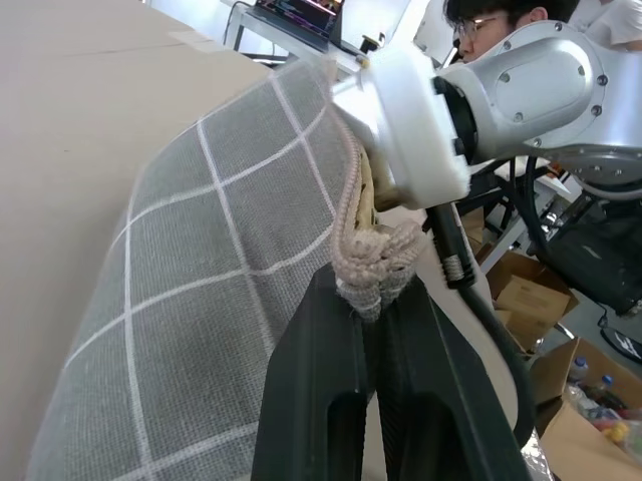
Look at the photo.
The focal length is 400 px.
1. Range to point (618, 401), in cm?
Roughly 111.5 cm
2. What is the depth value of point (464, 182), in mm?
Roughly 119 mm
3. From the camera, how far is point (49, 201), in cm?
Roughly 19.2 cm
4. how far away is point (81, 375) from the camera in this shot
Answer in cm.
Roughly 11.6 cm
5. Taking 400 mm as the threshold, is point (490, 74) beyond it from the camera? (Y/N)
N
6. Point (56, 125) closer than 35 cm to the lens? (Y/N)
Y
